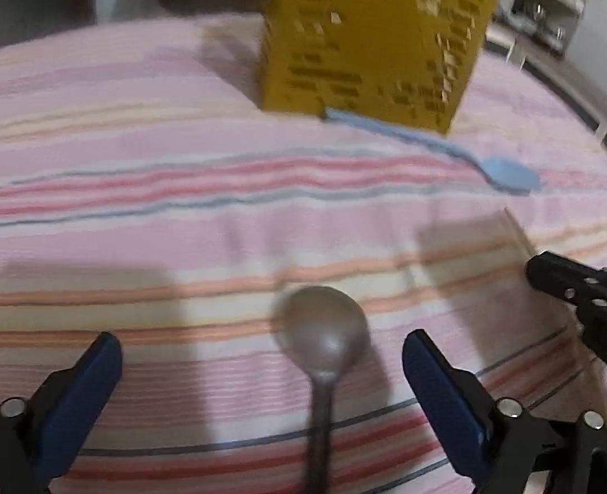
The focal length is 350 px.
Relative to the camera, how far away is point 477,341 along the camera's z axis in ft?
0.476

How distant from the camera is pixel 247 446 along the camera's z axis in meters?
0.103

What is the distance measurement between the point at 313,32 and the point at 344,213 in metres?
0.113

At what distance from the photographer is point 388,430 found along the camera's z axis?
0.376 ft

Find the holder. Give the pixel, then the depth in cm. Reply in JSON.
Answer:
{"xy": [374, 48], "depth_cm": 19.6}

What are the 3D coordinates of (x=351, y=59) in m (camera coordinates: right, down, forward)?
(0.034, -0.119, 0.200)

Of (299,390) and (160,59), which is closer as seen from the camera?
(299,390)

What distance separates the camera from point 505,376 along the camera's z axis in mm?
136

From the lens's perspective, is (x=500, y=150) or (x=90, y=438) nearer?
(x=90, y=438)

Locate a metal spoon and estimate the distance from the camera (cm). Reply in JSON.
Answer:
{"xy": [322, 330], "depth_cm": 13.2}

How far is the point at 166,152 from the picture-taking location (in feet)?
0.580

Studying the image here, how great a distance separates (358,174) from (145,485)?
7.08 inches

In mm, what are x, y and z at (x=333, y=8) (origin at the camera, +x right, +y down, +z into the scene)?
(22, -140, 172)

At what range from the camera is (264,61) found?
207 mm

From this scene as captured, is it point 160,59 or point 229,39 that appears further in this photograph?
point 229,39

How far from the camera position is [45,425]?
0.055 m

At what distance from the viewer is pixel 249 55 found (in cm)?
26.9

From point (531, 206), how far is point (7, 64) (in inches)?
19.23

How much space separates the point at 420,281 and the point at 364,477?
0.298ft
